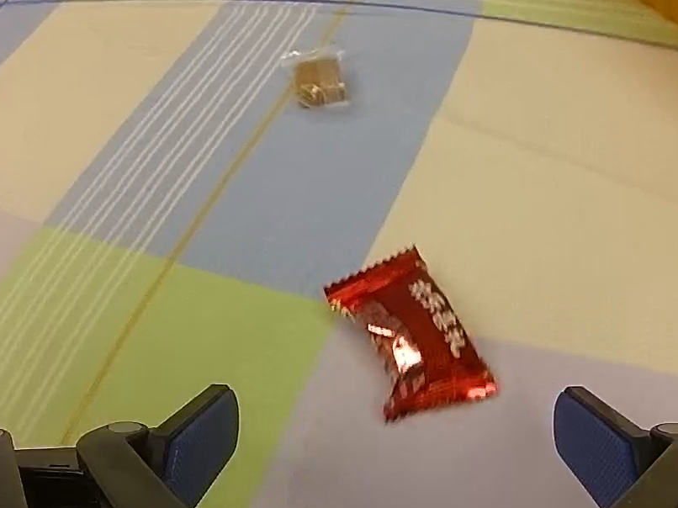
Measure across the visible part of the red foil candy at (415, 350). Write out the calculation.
True span ~ 5.0 cm
Edges: (374, 265), (444, 408)
Span in pixels = sqrt((444 - 374)**2 + (408 - 265)**2) = 159 px
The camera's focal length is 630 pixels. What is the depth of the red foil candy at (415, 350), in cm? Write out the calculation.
Distance from the camera = focal length * true span / span in pixels = 630 * 5.0 / 159 = 19.8 cm
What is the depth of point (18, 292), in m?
0.230
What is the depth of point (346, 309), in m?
0.196
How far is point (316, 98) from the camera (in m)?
0.271
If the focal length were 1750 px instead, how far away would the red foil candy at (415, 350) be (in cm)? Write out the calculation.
Distance from the camera = focal length * true span / span in pixels = 1750 * 5.0 / 159 = 55.0 cm
